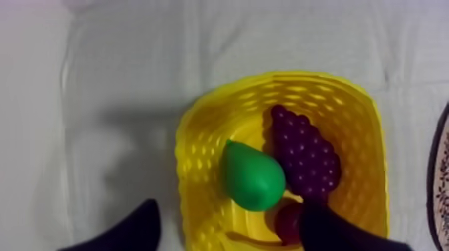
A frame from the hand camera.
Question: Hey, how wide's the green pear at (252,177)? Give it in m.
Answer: 0.082

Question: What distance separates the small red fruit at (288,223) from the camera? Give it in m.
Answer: 0.291

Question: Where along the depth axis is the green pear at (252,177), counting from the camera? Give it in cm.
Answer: 27.2

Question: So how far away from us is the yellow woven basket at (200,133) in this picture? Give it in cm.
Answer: 26.6

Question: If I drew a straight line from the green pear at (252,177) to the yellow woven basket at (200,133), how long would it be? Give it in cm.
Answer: 7.2

